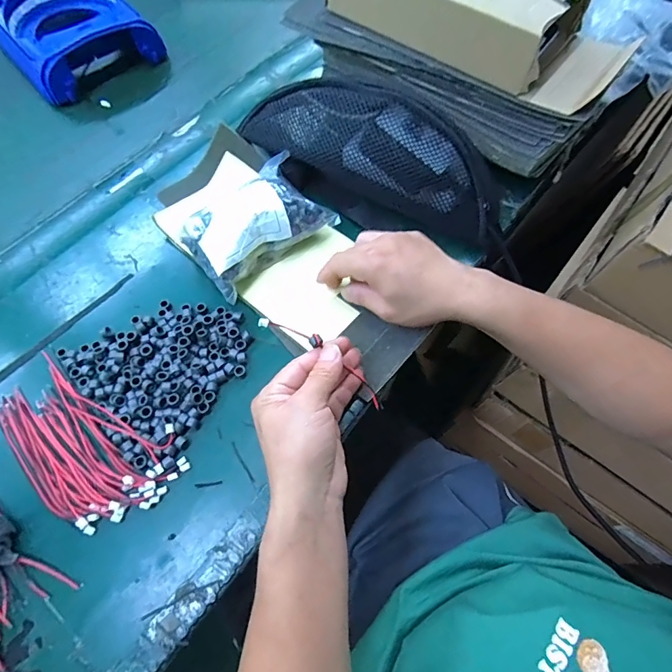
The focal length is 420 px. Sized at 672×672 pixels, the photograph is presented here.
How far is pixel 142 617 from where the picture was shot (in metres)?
0.298

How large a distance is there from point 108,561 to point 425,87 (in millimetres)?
515

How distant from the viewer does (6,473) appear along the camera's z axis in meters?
0.339

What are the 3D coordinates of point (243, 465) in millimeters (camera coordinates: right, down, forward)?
(-75, 105, 343)

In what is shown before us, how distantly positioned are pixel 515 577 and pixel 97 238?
19.96 inches

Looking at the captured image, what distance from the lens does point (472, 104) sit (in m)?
0.429

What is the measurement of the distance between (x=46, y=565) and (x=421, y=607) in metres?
0.296

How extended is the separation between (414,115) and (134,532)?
42.1 cm

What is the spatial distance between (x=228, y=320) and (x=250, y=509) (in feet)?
0.542

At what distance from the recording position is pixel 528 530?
0.415 meters

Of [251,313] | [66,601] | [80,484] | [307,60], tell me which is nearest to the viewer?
[66,601]

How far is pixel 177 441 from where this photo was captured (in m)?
0.344

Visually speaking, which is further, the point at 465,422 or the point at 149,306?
the point at 465,422

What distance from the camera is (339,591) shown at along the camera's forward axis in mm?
272

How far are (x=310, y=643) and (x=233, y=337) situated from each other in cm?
23.7

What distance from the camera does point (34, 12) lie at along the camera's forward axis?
1.846 ft

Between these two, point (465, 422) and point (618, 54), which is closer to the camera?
point (618, 54)

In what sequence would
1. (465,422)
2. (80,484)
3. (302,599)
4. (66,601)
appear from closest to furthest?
(302,599)
(66,601)
(80,484)
(465,422)

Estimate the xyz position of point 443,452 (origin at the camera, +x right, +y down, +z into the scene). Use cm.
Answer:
(13.8, 15.0, 54.3)

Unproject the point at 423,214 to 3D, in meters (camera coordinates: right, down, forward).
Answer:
(0.089, -0.124, 0.429)

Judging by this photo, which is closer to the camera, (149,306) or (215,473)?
(215,473)

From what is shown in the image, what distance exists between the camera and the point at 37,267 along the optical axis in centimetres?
42.6

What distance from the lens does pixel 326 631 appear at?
26.1 cm
